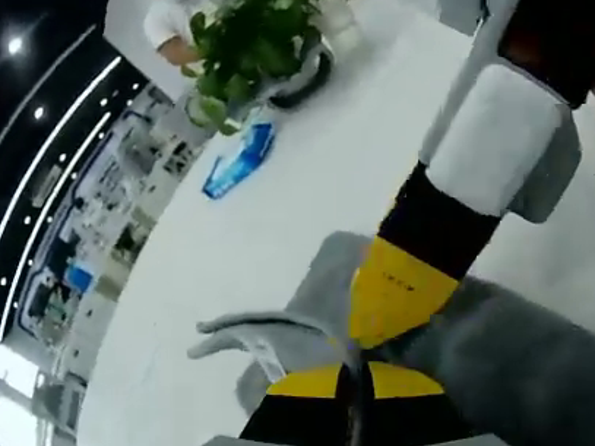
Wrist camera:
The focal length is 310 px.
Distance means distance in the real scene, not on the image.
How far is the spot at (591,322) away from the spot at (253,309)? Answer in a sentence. The direct distance between the spot at (591,322) and the spot at (253,309) works out to 29.4 cm.
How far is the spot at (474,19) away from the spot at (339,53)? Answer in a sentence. The direct distance between the spot at (474,19) and the spot at (339,53) works out to 55.5 cm.
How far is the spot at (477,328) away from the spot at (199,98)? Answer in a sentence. The direct distance between the spot at (477,328) and the spot at (199,98) works out to 64.2 cm.
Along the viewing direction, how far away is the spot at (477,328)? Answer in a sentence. From the lens, the spot at (477,328) is about 13.6 cm away.
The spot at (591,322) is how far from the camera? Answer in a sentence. From where the picture was taken, the spot at (591,322) is about 9.6 cm away.
